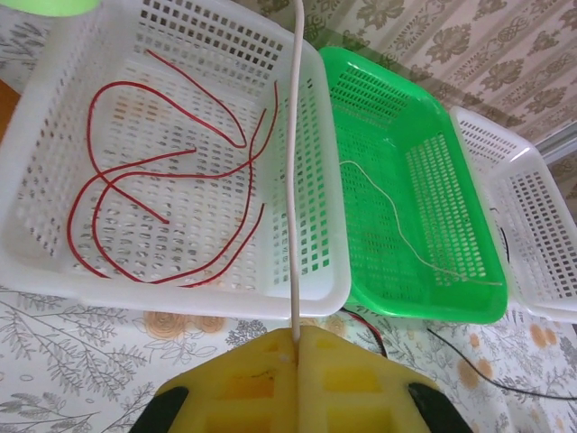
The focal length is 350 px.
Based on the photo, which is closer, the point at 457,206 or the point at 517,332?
the point at 457,206

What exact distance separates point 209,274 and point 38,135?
0.186 metres

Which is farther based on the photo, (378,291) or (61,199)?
(378,291)

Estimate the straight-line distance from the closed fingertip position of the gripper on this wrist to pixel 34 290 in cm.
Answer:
17.9

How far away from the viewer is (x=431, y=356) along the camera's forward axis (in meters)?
0.458

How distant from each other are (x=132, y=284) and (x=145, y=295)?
0.011 meters

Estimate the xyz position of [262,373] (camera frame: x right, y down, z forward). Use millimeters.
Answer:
(-6, 32, 72)

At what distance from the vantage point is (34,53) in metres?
0.370

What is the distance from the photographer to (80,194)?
0.318 metres

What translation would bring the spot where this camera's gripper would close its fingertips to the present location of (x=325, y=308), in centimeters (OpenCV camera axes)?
(2.6, 4.0, 18.9)

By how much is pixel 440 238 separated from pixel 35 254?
483 millimetres

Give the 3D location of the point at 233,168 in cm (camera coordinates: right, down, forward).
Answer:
(-7.0, -5.9, 42.7)

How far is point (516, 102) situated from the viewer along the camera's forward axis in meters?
0.675

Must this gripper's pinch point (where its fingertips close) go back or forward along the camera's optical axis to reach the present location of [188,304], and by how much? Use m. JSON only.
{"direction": "forward", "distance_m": 0.138}

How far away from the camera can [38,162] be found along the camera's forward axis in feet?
0.810

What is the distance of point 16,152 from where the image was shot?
223 millimetres

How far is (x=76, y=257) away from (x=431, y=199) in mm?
474

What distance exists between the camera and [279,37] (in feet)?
1.409

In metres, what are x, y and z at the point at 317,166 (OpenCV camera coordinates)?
(0.028, -0.054, 0.376)

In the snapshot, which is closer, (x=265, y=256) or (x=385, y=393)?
(x=385, y=393)

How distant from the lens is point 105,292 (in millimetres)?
211

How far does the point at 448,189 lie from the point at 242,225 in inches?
12.84

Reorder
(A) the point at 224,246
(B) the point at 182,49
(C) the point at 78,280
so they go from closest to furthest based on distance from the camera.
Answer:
(C) the point at 78,280 → (A) the point at 224,246 → (B) the point at 182,49

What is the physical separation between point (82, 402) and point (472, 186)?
51.5 centimetres

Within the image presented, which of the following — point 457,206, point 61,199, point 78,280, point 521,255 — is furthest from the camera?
point 521,255

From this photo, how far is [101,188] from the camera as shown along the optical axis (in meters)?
0.336

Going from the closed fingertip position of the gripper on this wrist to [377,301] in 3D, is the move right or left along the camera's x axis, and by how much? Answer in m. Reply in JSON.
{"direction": "right", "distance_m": 0.077}
